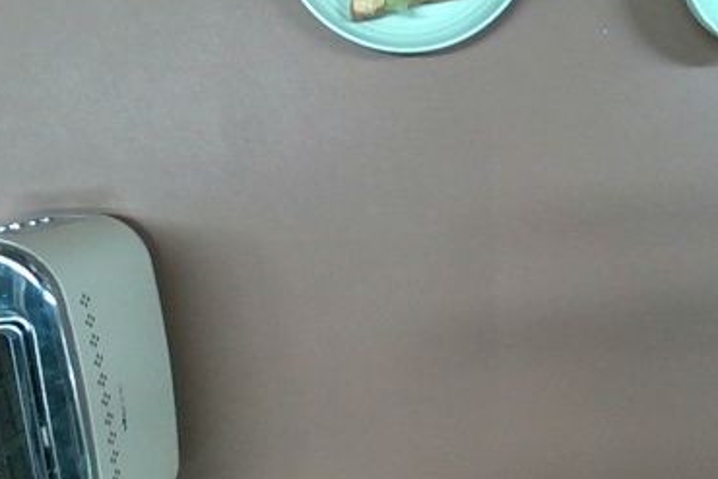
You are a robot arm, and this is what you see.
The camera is 609 mm above the table.
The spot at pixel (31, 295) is 179 mm above the table.
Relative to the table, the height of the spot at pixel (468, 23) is 15 mm.
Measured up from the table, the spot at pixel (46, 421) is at 177 mm.
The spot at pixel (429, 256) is 0 mm above the table.
